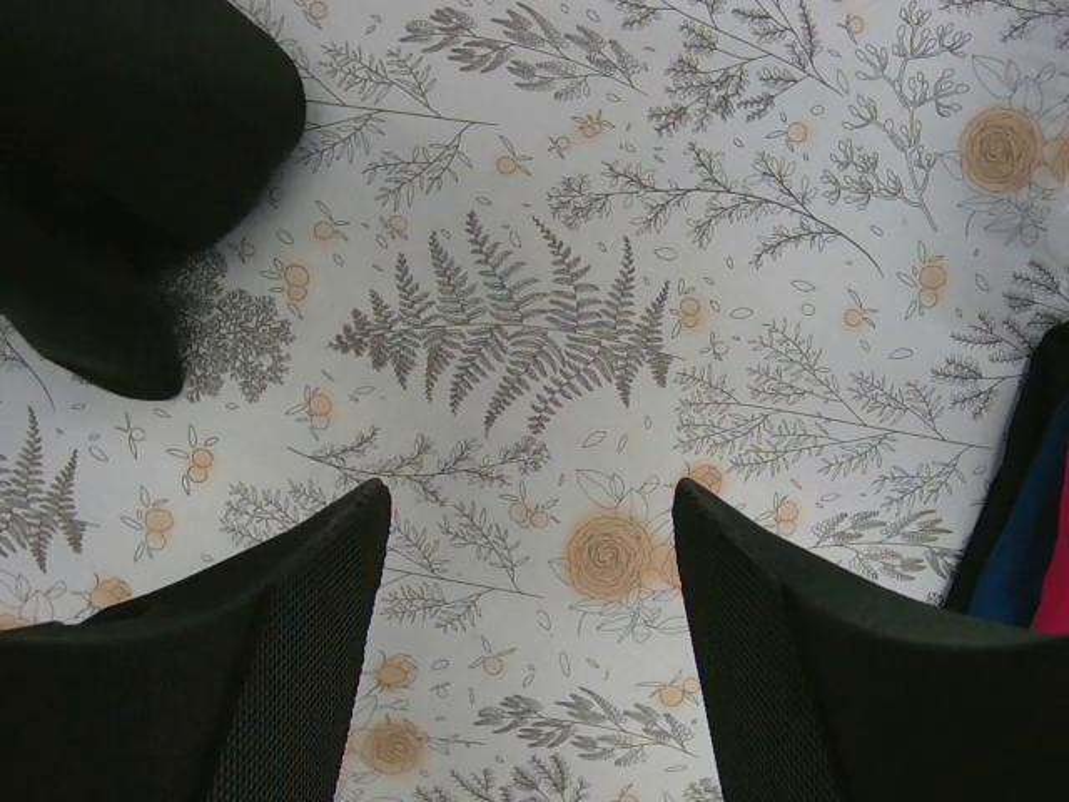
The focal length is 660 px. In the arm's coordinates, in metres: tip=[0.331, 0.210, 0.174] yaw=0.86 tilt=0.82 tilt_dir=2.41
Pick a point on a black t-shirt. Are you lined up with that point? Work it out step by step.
Black t-shirt: at (134, 134)
Spot straight below the gripper: (527, 431)
Gap right in the picture ≈ -0.153 m
Gap up in the picture ≈ 0.121 m
Picture right, in the arm's axes = (cos(yaw), sin(yaw)) = (cos(0.86), sin(0.86)) = (0.652, 0.758)
Picture up, in the arm's axes = (-sin(yaw), cos(yaw)) = (-0.758, 0.652)
Move = gap right · picture right + gap up · picture up = -0.153 · (0.652, 0.758) + 0.121 · (-0.758, 0.652) = (-0.191, -0.037) m
Target = tip + move = (0.331, 0.210) + (-0.191, -0.037) = (0.140, 0.173) m
Length of the move = √((-0.191)² + (-0.037)²) = 0.195 m
Lined up (within 0.02 m)? 0.195 ≥ 0.02, so no
